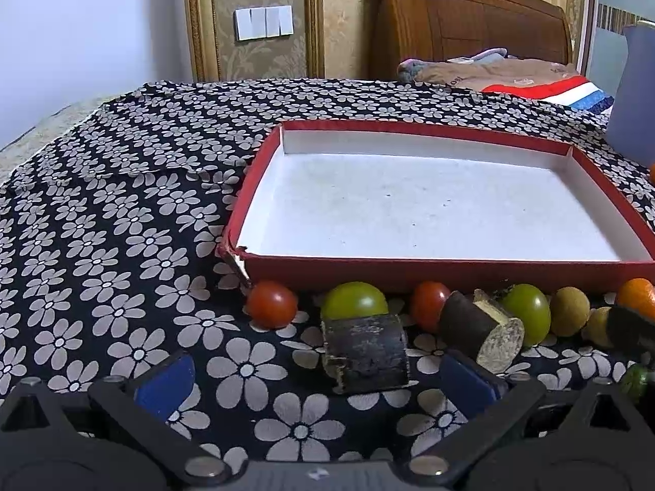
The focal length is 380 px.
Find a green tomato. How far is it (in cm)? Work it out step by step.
Position in the image: (351, 300)
Endpoints: (323, 303), (384, 296)
Apparent span = √((384 − 323)² + (303 − 296)²) = 61 px
Real span ≈ 3.1 cm
Depth = focal length × real span ÷ apparent span = 380 × 3.1 ÷ 61 = 19.3 cm
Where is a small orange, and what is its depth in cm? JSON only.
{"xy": [636, 295], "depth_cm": 17.6}
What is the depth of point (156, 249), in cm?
26.7
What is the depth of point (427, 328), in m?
0.201
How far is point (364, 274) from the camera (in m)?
0.206
